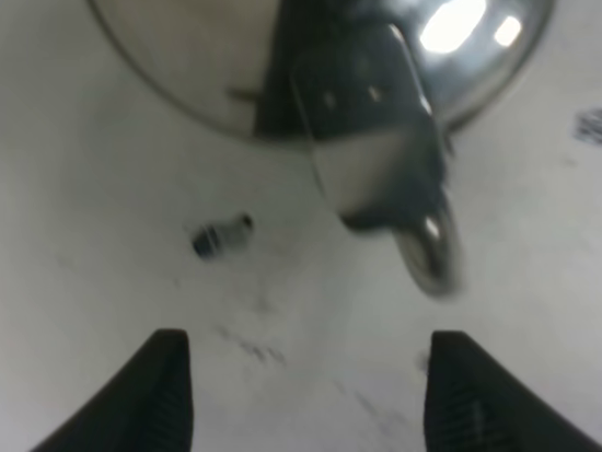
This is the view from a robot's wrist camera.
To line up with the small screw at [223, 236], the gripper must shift left.
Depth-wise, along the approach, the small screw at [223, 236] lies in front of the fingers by 3 inches.
